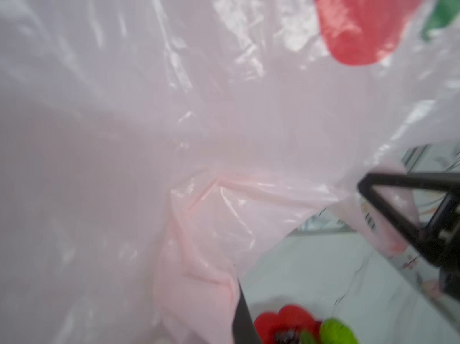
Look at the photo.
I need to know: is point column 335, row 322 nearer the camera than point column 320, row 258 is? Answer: yep
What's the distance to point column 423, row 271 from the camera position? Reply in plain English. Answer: I'd estimate 26.9 in.
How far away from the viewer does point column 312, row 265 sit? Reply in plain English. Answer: Its depth is about 25.2 in.
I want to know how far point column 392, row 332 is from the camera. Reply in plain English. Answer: Close to 20.2 in.
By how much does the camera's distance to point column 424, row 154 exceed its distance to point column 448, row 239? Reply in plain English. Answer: Estimated 21.1 in.
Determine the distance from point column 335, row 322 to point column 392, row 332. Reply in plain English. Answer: Around 9.3 in, point to point.
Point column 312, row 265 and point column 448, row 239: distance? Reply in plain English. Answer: Around 22.0 in, point to point.
